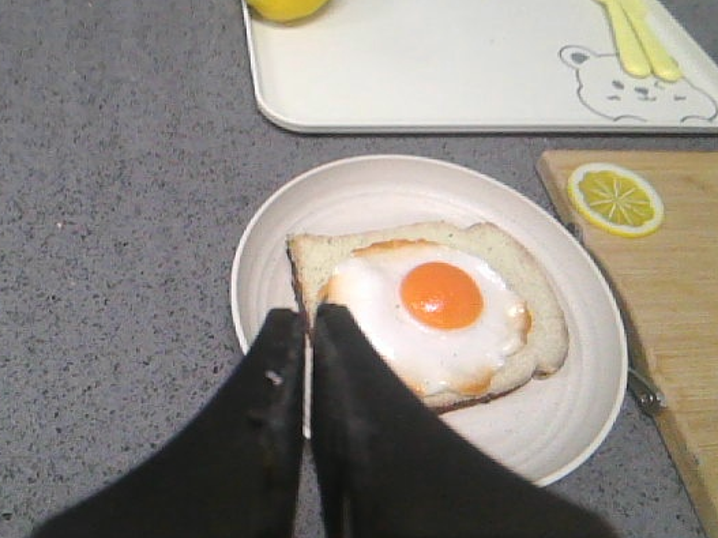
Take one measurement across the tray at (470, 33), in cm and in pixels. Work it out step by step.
Real span ~ 37.2 cm
Opposite edges: (247, 32), (687, 34)
Span in pixels = sqrt((687 - 247)**2 + (34 - 32)**2) = 440 px
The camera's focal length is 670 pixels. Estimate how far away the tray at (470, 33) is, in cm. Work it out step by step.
Distance = focal length * real span / span in pixels = 670 * 37.2 / 440 = 56.6 cm
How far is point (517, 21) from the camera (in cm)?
56.8
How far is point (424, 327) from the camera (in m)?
0.32
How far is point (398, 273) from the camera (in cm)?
34.3
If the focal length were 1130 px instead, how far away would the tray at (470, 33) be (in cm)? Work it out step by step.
Distance = focal length * real span / span in pixels = 1130 * 37.2 / 440 = 95.5 cm
